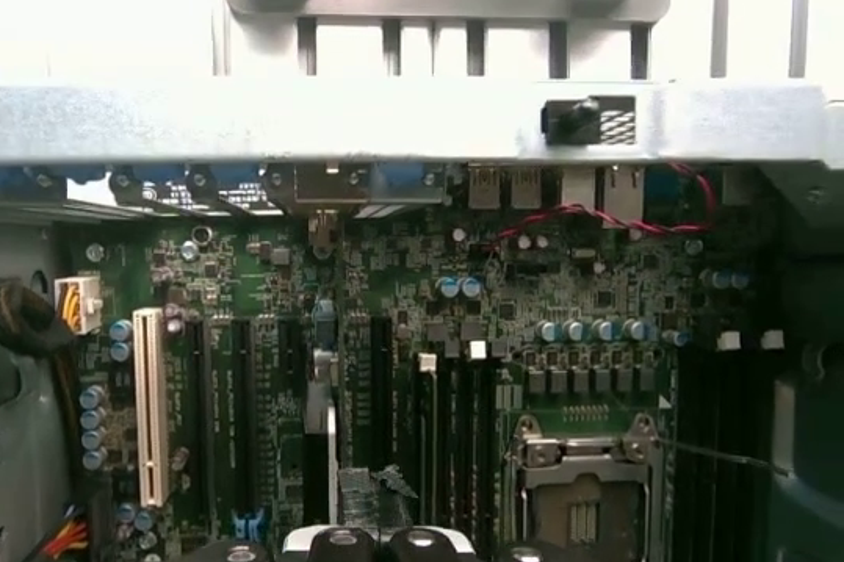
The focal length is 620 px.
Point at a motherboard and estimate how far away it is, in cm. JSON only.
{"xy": [473, 349], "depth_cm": 26.2}
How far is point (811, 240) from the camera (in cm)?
26.3
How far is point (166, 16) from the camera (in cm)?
27.8
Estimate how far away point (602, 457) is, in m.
0.283
